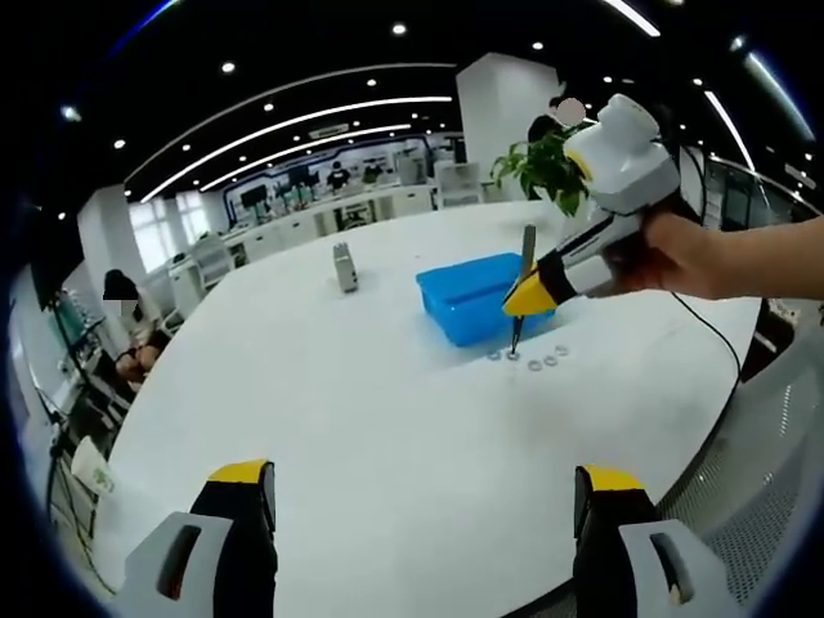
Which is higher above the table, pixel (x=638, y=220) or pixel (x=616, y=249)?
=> pixel (x=638, y=220)
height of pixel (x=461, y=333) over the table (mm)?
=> 20 mm
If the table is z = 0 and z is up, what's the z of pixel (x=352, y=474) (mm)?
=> 0 mm
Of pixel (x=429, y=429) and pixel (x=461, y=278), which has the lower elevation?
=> pixel (x=429, y=429)
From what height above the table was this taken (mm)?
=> 194 mm
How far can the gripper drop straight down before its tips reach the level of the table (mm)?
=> 79 mm
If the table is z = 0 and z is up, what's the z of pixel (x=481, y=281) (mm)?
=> 19 mm
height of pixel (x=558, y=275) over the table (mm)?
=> 116 mm
